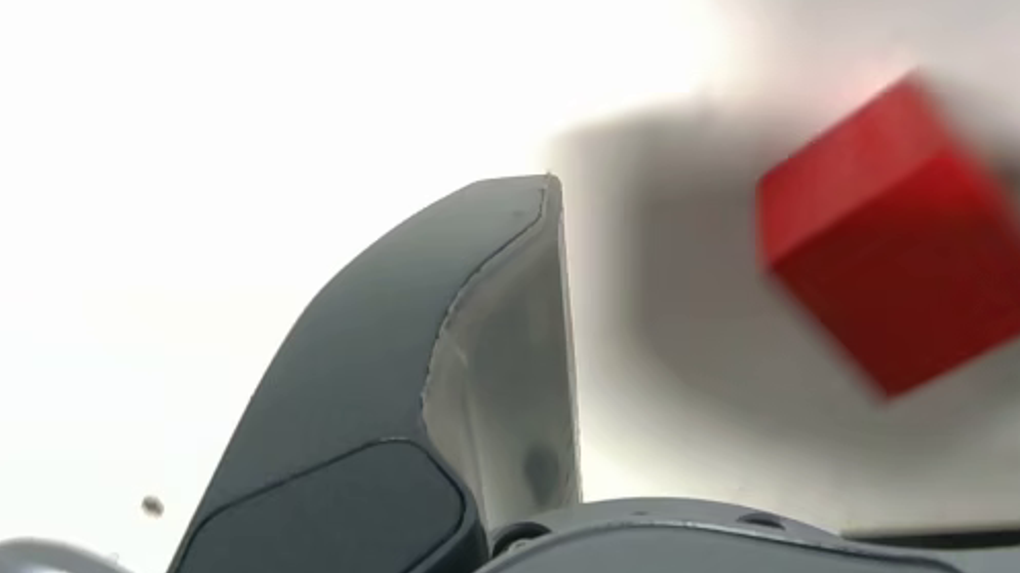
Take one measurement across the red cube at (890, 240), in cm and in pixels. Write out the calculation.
True size ≈ 5.3 cm
Opposite edges: (819, 137), (972, 358)
Apparent size = √((972 − 819)² + (358 − 137)²) = 269 px
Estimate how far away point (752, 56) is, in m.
0.170
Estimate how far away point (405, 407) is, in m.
0.078
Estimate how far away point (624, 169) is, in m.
0.188
